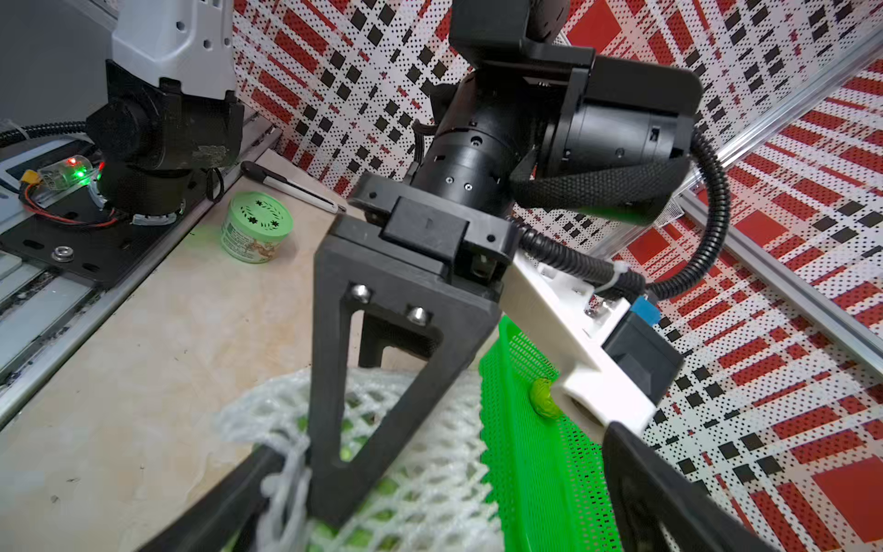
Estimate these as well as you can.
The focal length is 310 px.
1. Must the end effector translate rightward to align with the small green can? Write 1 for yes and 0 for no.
0
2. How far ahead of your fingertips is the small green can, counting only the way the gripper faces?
~28.1 cm.
